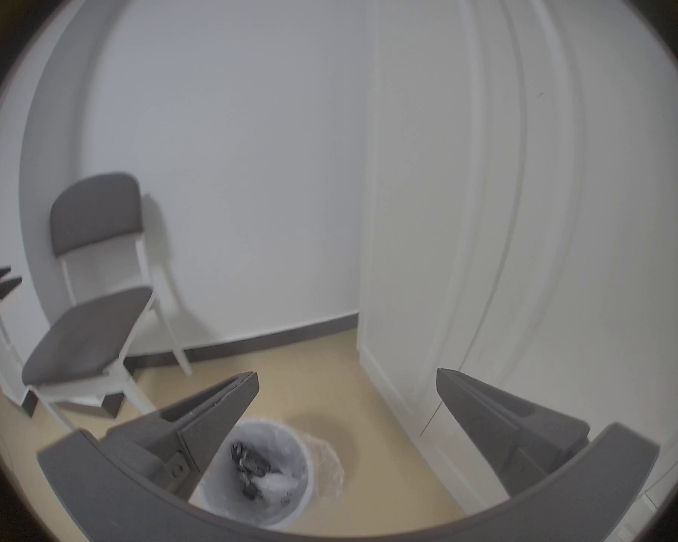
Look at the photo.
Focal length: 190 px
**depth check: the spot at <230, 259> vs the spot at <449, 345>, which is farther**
The spot at <230, 259>

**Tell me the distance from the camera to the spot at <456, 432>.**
27.2 cm

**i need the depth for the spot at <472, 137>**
20.3 cm

